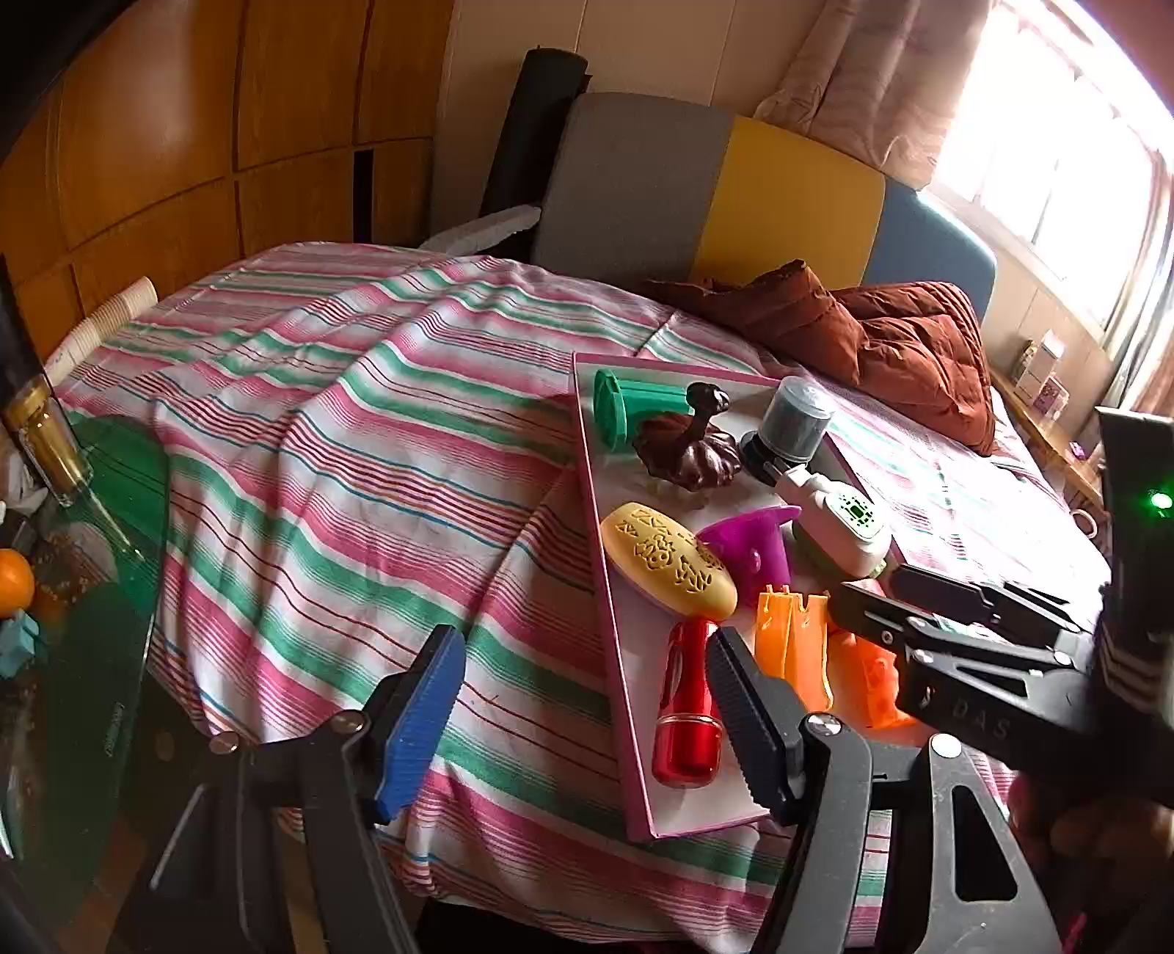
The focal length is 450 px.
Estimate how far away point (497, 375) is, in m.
0.33
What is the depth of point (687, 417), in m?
0.27
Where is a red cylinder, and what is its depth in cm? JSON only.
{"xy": [687, 750], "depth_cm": 14.4}
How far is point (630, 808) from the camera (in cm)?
13.4
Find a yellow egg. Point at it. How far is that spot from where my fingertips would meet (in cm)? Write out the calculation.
Where the fingertips would meet: at (581, 630), depth: about 13.1 cm
Yellow egg: at (650, 548), depth: about 20.1 cm
Forward = object depth - fingertip depth = 20.1 - 13.1 = 7.0 cm
Right of the fingertips: about 3.1 cm
Down from the fingertips: about -1.9 cm
Distance = sqrt(forward^2 + right^2 + down^2) = sqrt(7.0^2 + 3.1^2 + (-1.9)^2) = 7.9 cm
